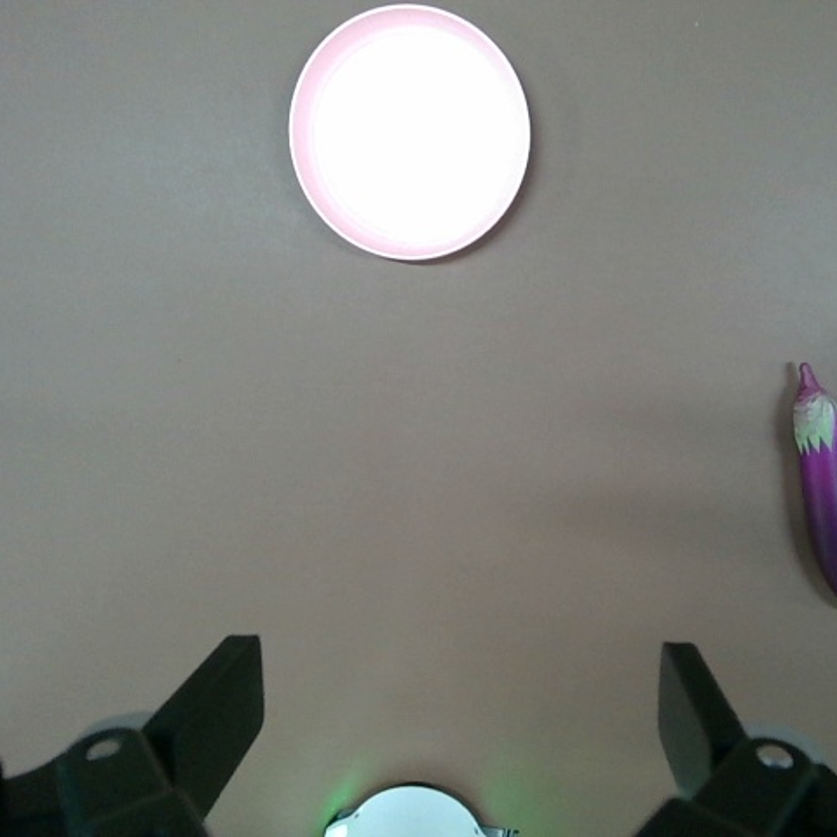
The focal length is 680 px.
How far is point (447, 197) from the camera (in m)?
0.574
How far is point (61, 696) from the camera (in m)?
0.685
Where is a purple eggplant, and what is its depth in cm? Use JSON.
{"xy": [830, 515], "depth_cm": 60.0}
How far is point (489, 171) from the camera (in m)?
0.569
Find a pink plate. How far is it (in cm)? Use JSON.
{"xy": [407, 114], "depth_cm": 56.1}
